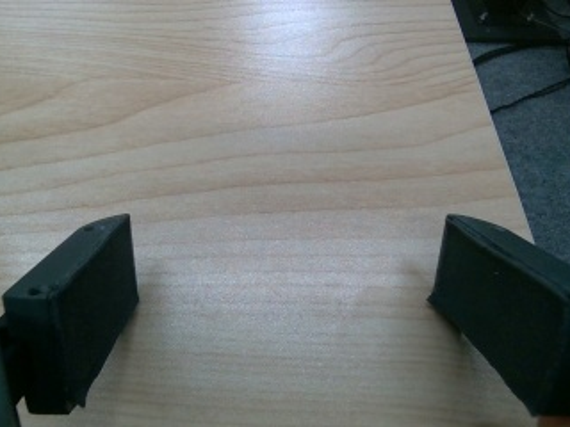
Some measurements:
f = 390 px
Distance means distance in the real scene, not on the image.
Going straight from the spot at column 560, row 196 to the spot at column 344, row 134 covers one hundred six centimetres.
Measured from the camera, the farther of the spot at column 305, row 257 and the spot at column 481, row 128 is the spot at column 481, row 128.
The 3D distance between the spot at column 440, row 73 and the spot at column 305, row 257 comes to nine centimetres.
